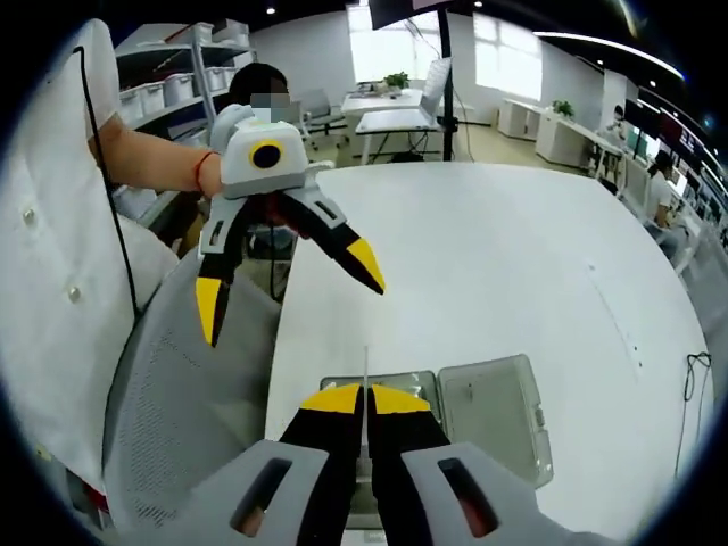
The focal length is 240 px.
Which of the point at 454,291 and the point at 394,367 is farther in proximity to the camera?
the point at 454,291

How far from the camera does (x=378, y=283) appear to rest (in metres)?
0.198

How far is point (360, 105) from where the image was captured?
1.794 m

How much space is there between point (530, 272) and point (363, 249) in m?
0.320

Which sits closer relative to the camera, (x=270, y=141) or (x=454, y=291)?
(x=270, y=141)

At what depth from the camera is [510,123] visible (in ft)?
9.969

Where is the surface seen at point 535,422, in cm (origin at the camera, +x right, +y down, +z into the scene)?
(18.4, 15.6, 17.4)

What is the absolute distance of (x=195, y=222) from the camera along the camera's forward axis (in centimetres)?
131.3

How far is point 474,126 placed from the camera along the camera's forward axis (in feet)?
11.963

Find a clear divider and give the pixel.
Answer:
(366, 365)

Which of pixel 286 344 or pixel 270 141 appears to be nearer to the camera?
pixel 270 141

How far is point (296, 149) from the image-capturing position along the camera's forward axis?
0.560 ft

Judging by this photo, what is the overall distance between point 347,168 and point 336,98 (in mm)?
3967

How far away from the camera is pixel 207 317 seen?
13.8 cm

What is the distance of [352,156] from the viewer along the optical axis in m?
2.751

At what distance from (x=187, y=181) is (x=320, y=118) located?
3671mm

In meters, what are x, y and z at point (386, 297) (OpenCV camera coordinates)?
(0.031, 0.028, 0.346)

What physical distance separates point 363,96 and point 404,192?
267.4cm
